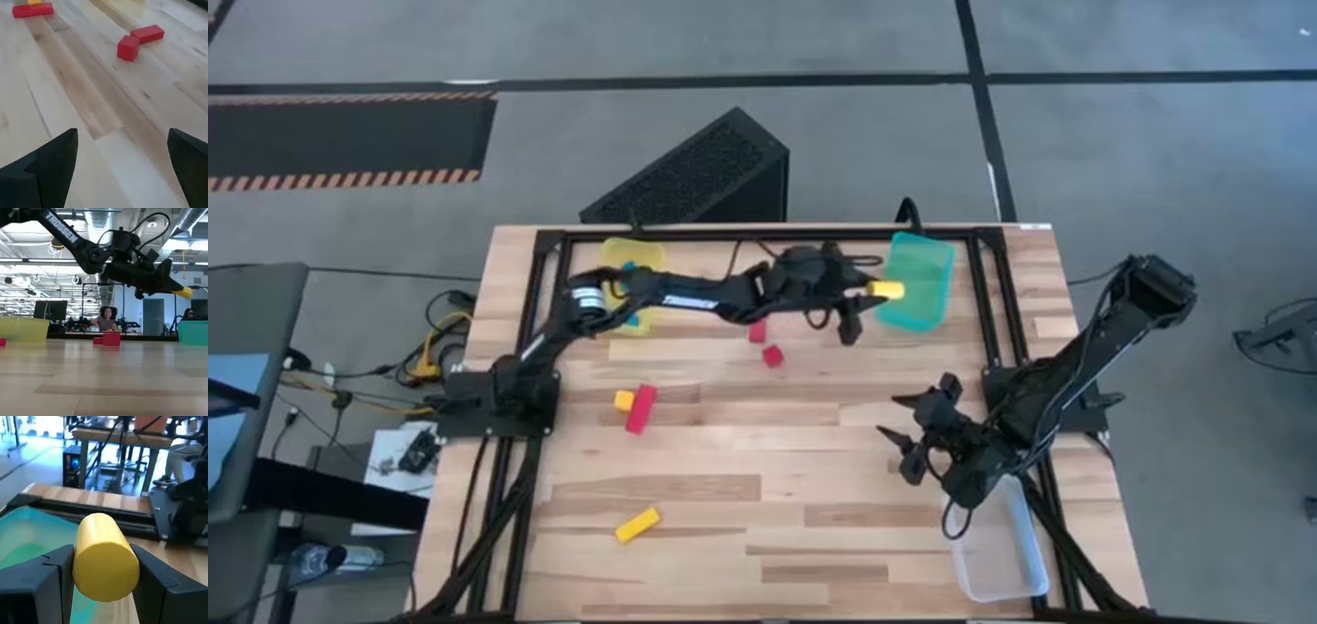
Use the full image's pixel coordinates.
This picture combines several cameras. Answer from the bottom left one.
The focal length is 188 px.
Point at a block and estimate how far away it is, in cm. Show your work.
Position in the image: (105, 557)
Edge pixels: (74, 557), (136, 557)
Apparent size = 136 - 74 = 62 px
Real size ≈ 2.8 cm
Distance from the camera = focal length · real size / apparent size = 188 · 2.8 / 62 = 8.5 cm
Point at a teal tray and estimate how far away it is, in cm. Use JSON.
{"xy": [20, 540], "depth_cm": 31.5}
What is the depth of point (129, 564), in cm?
8.4
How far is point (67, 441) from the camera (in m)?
4.037
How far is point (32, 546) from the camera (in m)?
0.318
